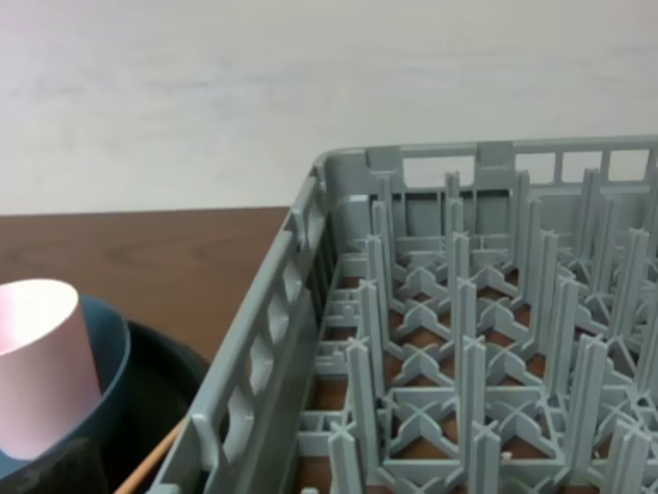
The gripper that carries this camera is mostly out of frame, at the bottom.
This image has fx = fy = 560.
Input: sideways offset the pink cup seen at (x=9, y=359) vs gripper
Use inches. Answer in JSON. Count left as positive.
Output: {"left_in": 7.5}
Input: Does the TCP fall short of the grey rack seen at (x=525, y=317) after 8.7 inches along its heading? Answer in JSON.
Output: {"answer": true}
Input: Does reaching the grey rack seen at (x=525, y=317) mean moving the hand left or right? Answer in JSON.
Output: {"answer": "right"}
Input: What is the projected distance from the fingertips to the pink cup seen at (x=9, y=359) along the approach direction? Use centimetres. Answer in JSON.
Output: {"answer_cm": 15.8}
